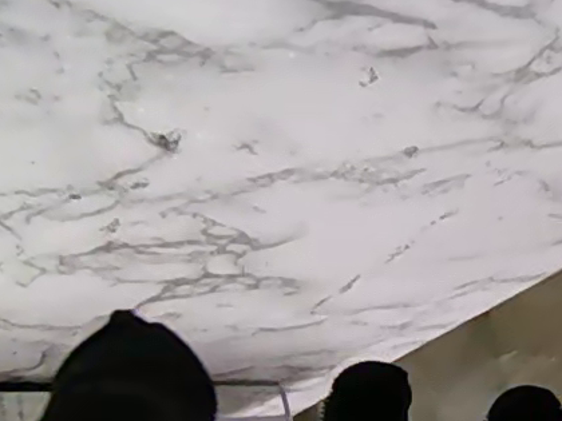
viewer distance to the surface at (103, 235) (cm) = 28.9
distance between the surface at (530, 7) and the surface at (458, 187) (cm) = 10.8
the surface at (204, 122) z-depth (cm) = 23.6
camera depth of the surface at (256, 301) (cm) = 38.0
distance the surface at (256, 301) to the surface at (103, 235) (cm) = 11.0
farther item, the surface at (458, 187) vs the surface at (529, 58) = surface at (458, 187)
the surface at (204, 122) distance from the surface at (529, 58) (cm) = 10.3
